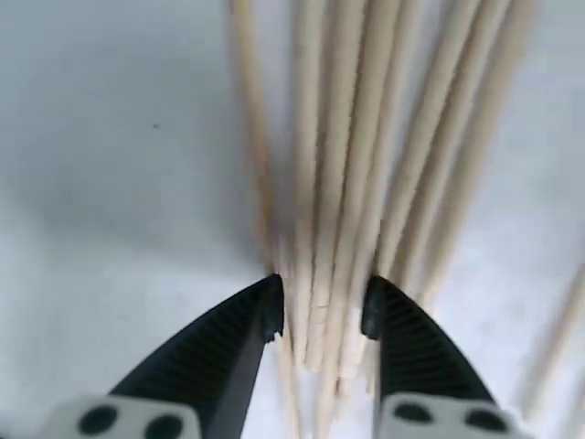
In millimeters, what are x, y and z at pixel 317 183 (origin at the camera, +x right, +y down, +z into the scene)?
(5, -11, 124)

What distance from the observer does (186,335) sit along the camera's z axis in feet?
0.332

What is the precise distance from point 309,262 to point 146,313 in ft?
0.194

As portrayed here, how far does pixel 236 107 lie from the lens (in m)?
0.117

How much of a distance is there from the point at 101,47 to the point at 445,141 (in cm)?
9.9

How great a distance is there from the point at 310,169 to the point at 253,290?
39 millimetres

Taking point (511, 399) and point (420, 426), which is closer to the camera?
point (420, 426)

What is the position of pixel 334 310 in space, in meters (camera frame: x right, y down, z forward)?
(0.011, 0.031, 0.142)

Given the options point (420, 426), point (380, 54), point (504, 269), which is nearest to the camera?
point (420, 426)

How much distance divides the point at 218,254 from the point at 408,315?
0.063 metres

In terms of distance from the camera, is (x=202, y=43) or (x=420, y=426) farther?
(x=202, y=43)

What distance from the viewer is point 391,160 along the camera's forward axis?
0.406ft

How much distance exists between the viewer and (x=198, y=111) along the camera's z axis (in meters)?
0.116

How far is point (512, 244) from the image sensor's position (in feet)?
0.460

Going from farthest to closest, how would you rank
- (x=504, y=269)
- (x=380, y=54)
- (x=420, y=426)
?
(x=504, y=269) > (x=380, y=54) > (x=420, y=426)

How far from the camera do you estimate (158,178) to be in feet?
0.405

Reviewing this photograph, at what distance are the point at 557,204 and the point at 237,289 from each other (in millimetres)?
110

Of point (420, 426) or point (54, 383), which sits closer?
point (420, 426)

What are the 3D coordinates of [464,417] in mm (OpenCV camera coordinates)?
(29, 35, 74)

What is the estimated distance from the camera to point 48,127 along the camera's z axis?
0.115 metres

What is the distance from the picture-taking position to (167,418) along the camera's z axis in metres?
0.074

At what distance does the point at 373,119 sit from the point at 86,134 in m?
0.080

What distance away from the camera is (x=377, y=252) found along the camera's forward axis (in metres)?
0.136
